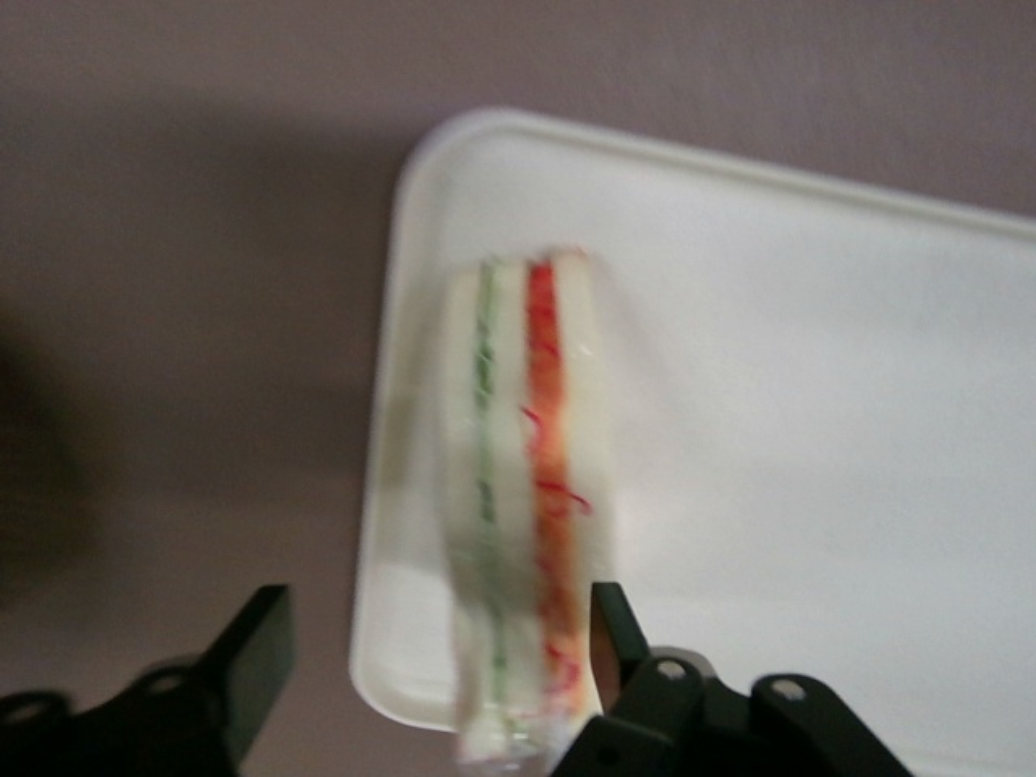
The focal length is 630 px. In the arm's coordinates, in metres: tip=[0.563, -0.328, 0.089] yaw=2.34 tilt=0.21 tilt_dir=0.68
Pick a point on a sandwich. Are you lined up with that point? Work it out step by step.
Sandwich: at (522, 518)
Where the gripper would land: (480, 563)
Gap right in the picture ≈ 0.013 m
Gap up in the picture ≈ 0.012 m
Picture right, in the arm's axes = (cos(yaw), sin(yaw)) = (cos(2.34), sin(2.34)) = (-0.696, 0.718)
Picture up, in the arm's axes = (-sin(yaw), cos(yaw)) = (-0.718, -0.696)
Move = gap right × picture right + gap up × picture up = 0.013 × (-0.696, 0.718) + 0.012 × (-0.718, -0.696) = (-0.018, 0.001) m
Target = tip + move = (0.563, -0.328) + (-0.018, 0.001) = (0.545, -0.327) m
Length of the move = √((-0.018)² + 0.001²) = 0.018 m
Lined up (within 0.02 m)? 0.018 < 0.02, so yes
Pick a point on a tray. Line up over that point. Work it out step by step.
Tray: at (808, 421)
Where the gripper would land: (480, 563)
Gap right in the picture ≈ 0.122 m
Gap up in the picture ≈ 0.011 m
Picture right, in the arm's axes = (cos(yaw), sin(yaw)) = (cos(2.34), sin(2.34)) = (-0.696, 0.718)
Picture up, in the arm's axes = (-sin(yaw), cos(yaw)) = (-0.718, -0.696)
Move = gap right × picture right + gap up × picture up = 0.122 × (-0.696, 0.718) + 0.011 × (-0.718, -0.696) = (-0.093, 0.080) m
Target = tip + move = (0.563, -0.328) + (-0.093, 0.080) = (0.470, -0.248) m
Length of the move = √((-0.093)² + 0.080²) = 0.123 m
Already lined up (within 0.02 m)? 0.123 ≥ 0.02, so no
